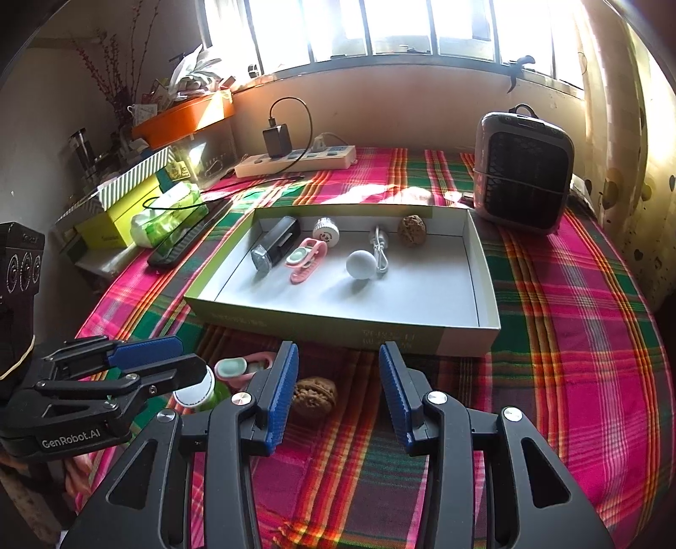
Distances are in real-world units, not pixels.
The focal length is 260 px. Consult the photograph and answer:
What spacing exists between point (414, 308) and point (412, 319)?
1.1cm

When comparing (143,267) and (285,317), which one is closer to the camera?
(285,317)

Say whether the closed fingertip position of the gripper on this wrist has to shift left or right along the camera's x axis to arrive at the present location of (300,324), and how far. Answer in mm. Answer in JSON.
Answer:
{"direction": "left", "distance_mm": 25}

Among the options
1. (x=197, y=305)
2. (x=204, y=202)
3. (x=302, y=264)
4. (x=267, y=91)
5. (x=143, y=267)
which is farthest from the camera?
(x=267, y=91)

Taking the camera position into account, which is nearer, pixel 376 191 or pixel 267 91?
pixel 376 191

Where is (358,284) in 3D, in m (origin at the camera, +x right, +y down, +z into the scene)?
(0.020, 0.000, 0.226)

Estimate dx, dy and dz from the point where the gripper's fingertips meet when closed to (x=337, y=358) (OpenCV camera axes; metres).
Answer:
(0.000, 0.017, 0.050)

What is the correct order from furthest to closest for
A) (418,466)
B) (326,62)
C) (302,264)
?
(326,62) → (302,264) → (418,466)

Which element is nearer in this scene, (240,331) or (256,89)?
(240,331)

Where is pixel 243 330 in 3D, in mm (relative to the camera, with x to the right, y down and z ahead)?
(-75, 38, 202)

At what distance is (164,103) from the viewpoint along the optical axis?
0.379 meters

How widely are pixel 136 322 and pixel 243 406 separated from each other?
0.860 ft

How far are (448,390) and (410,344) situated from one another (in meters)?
0.041

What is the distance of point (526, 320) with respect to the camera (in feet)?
0.554

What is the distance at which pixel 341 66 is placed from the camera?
426mm

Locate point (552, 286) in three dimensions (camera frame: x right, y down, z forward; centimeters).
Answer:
(21.0, 0.3, 18.7)

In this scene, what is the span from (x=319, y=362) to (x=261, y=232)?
7.55 inches

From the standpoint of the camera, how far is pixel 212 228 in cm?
35.1

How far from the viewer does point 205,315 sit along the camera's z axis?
20.5 cm

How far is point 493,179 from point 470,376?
20.3cm

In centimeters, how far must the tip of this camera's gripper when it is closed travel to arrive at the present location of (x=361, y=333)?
3.8

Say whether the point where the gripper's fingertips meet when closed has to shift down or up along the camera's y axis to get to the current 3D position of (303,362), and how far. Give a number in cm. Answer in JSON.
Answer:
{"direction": "down", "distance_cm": 2.1}

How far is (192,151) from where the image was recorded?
481mm

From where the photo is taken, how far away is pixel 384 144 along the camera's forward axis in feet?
1.710

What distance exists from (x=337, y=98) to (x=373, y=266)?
482 millimetres

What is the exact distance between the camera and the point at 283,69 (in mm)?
461

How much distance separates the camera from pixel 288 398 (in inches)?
3.56
